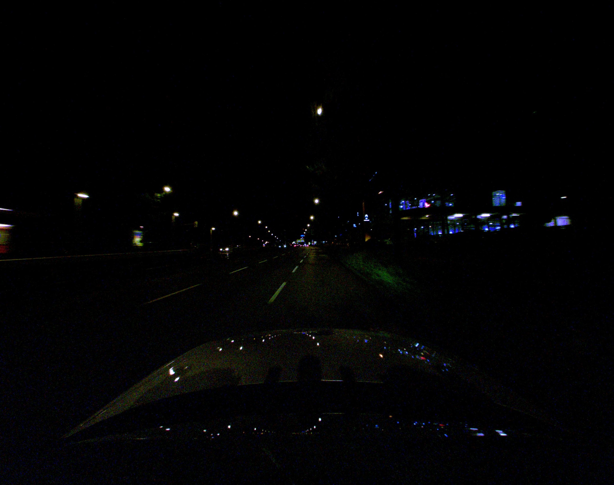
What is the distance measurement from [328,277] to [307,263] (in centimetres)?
686

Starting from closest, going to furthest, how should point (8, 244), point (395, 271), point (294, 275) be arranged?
point (395, 271)
point (294, 275)
point (8, 244)

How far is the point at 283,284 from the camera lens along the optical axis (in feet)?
27.4

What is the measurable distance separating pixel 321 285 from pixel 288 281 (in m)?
1.59

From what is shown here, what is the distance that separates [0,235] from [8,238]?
14.5 inches

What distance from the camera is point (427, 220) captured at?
4650 centimetres

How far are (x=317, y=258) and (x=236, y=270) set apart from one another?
33.9 ft

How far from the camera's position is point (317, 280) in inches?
353

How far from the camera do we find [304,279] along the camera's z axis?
953cm

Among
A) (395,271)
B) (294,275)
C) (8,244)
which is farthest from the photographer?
(8,244)

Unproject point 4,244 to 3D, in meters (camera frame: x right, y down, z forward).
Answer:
(-16.16, 0.20, 12.09)

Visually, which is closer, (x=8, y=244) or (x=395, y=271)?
(x=395, y=271)

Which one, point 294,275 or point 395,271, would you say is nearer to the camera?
point 395,271

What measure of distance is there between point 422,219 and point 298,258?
3701 cm

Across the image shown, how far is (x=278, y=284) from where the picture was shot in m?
8.44

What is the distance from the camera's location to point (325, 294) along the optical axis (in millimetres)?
6580

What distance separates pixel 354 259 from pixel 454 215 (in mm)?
40016

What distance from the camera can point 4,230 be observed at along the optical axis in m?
12.1

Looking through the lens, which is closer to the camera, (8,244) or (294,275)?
(294,275)

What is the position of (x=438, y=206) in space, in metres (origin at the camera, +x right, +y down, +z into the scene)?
(20.19, -5.45, 36.57)

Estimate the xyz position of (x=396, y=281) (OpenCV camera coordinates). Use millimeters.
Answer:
(2367, 1122, 6409)

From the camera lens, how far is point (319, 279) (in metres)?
9.36

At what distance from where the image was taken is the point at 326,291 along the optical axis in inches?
280
